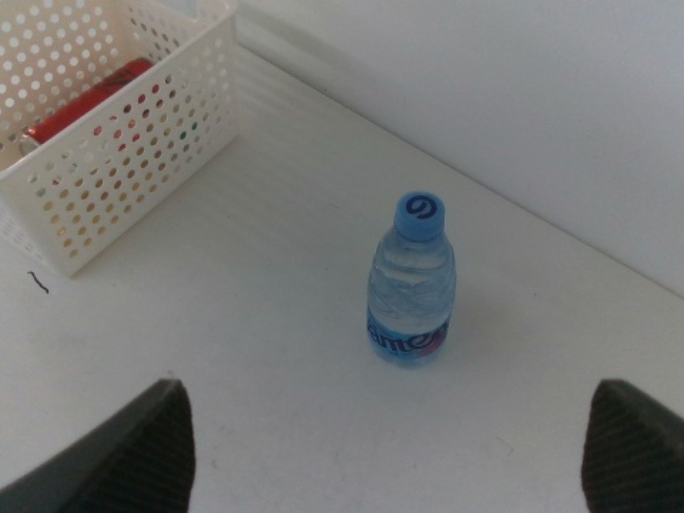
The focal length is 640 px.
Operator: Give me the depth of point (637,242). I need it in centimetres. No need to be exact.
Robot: It's about 56 cm away.
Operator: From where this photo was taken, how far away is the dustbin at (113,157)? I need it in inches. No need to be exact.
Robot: It's 21 in away.
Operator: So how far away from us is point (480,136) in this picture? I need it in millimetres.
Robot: 621 mm from the camera.
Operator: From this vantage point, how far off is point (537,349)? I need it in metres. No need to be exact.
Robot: The depth is 0.54 m.
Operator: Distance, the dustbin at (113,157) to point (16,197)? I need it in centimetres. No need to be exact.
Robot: roughly 9 cm
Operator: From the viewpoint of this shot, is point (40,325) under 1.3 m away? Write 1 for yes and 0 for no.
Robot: 1
